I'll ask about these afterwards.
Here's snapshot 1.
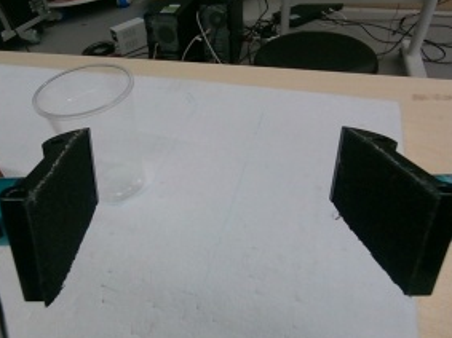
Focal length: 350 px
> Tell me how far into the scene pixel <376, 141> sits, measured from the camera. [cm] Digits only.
9.9
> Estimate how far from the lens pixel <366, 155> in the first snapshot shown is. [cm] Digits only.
9.8
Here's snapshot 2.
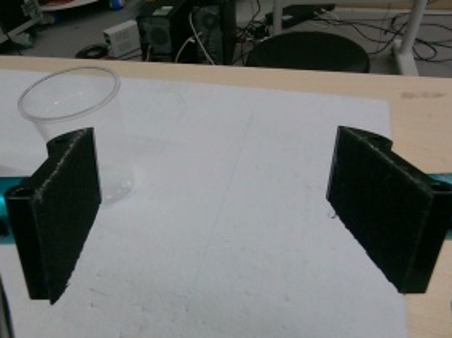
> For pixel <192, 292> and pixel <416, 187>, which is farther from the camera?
pixel <192, 292>
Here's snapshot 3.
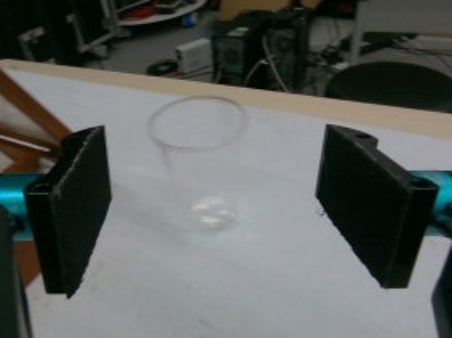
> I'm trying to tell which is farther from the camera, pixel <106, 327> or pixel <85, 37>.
pixel <85, 37>
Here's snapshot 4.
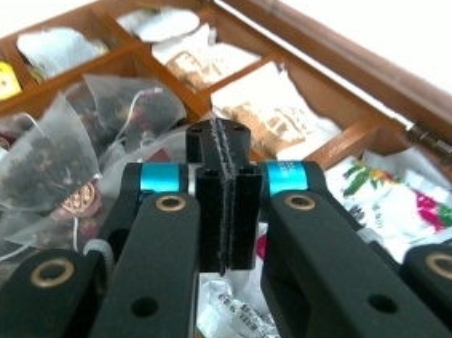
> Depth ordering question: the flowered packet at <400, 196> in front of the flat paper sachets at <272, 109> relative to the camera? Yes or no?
yes
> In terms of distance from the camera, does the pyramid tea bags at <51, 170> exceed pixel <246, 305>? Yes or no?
yes
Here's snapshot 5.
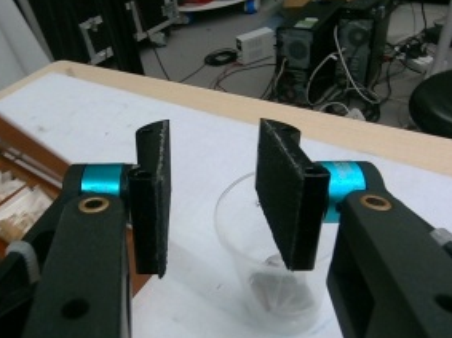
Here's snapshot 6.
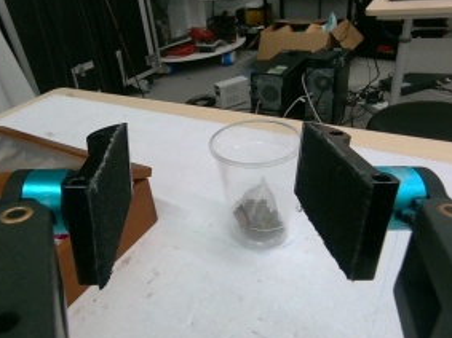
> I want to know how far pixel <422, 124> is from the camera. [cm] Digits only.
92.0
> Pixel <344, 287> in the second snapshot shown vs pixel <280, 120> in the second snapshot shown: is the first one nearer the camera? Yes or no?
yes
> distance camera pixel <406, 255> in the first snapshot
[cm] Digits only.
8.6
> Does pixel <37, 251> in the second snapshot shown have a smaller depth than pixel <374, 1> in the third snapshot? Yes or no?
yes
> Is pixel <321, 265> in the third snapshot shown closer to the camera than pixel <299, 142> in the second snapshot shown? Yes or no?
yes
